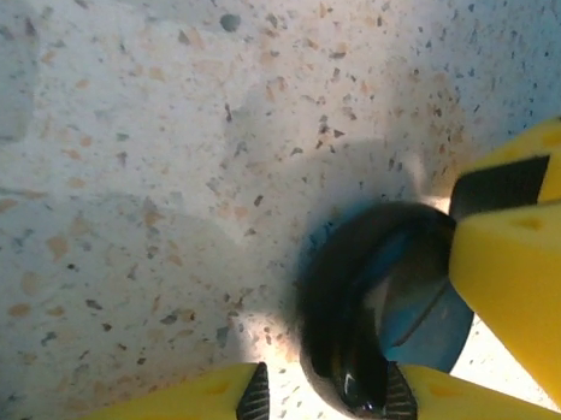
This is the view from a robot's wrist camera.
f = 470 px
the camera and point (429, 196) less than 0.23 m apart? yes
I need to know which of point (36, 61) and point (356, 383) is farther from the camera. point (356, 383)
How far into the scene is point (252, 374), counting from the camera? Answer in meters. A rough figure will do. Just the number. 0.08
Which would the camera see as farther away: point (443, 344) or point (512, 135)? point (512, 135)
Between point (443, 344) and point (252, 374), how far is it? Answer in meters. A rough figure will do. Just the number. 0.05
